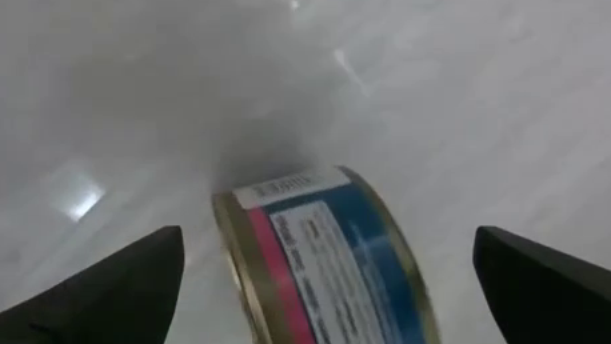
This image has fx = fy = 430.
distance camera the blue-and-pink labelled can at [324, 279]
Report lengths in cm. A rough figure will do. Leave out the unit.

11

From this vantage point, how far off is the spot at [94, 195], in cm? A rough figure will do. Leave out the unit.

16

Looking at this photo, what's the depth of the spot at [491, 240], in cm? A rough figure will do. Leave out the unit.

10

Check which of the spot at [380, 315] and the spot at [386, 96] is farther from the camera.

spot at [386, 96]

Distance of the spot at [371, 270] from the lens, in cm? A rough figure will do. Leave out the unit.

11

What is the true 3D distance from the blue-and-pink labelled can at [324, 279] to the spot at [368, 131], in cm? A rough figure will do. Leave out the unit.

8

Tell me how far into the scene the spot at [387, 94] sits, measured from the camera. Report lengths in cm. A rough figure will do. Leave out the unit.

17

